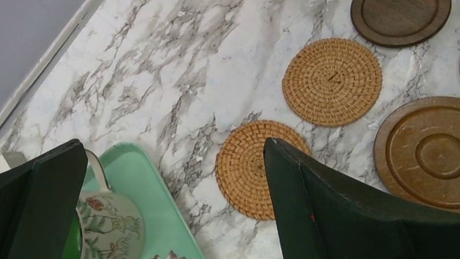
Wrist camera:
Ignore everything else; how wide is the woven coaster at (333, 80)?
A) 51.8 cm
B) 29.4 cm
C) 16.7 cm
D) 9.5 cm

D

